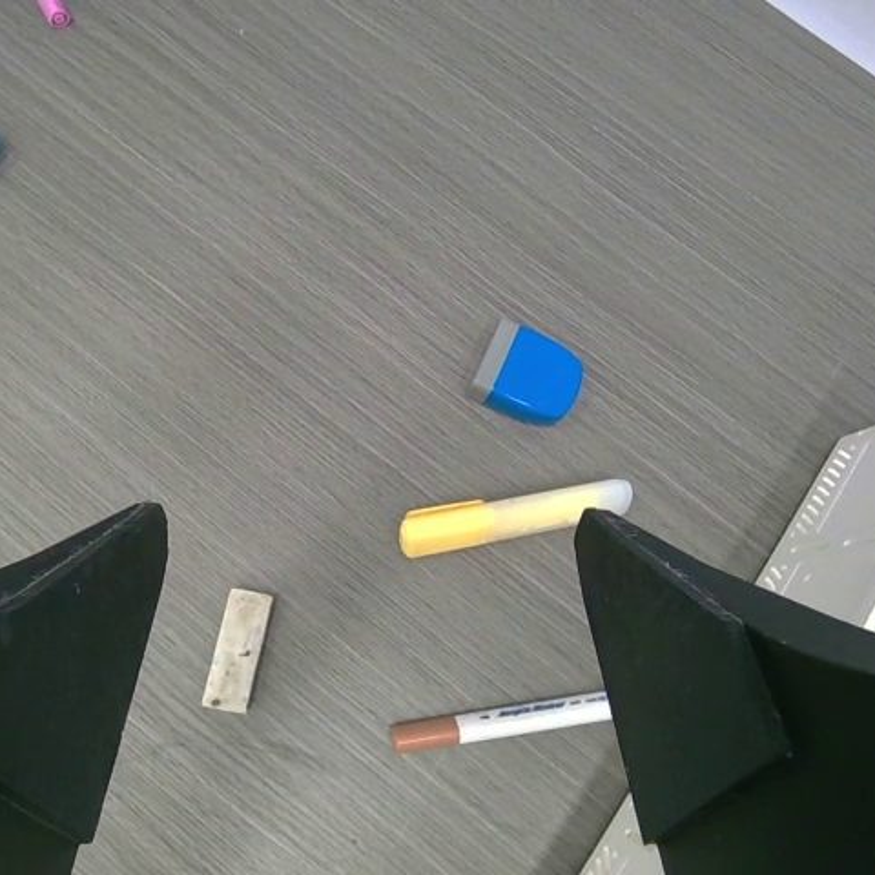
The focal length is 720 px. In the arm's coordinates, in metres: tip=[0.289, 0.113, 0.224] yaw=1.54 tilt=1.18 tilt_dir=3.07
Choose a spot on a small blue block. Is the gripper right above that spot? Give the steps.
Small blue block: at (529, 378)
Spot straight below the gripper: (330, 602)
Offset right in the picture ≈ 0.098 m
Offset up in the picture ≈ 0.111 m
Picture right, in the arm's axes = (cos(yaw), sin(yaw)) = (cos(1.54), sin(1.54)) = (0.031, 1.000)
Picture up, in the arm's axes = (-sin(yaw), cos(yaw)) = (-1.000, 0.031)
Move = offset right × picture right + offset up × picture up = 0.098 × (0.031, 1.000) + 0.111 × (-1.000, 0.031) = (-0.108, 0.101) m
Target = tip + move = (0.289, 0.113) + (-0.108, 0.101) = (0.181, 0.214) m
Distance to move = √((-0.108)² + 0.101²) = 0.148 m
Lined up (within 0.02 m)? 0.148 ≥ 0.02, so no
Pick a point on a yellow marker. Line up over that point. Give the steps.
Yellow marker: at (469, 524)
Spot straight below the gripper: (330, 602)
Offset right in the picture ≈ 0.064 m
Offset up in the picture ≈ 0.036 m
Picture right, in the arm's axes = (cos(yaw), sin(yaw)) = (cos(1.54), sin(1.54)) = (0.031, 1.000)
Picture up, in the arm's axes = (-sin(yaw), cos(yaw)) = (-1.000, 0.031)
Move = offset right × picture right + offset up × picture up = 0.064 × (0.031, 1.000) + 0.036 × (-1.000, 0.031) = (-0.034, 0.065) m
Target = tip + move = (0.289, 0.113) + (-0.034, 0.065) = (0.255, 0.178) m
Distance to move = √((-0.034)² + 0.065²) = 0.073 m
Lined up to begin with (within 0.02 m)? 0.073 ≥ 0.02, so no
